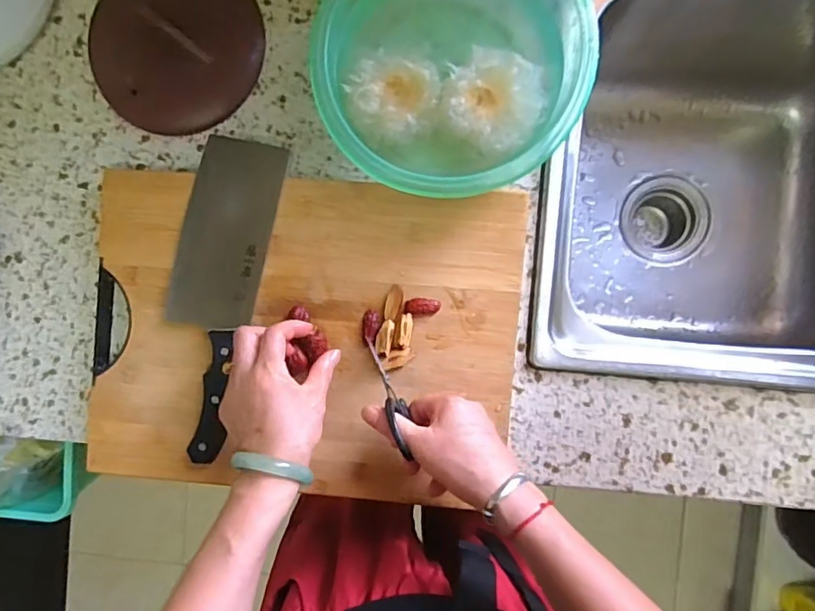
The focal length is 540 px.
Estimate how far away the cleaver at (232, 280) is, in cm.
49.7
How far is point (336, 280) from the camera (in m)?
0.494
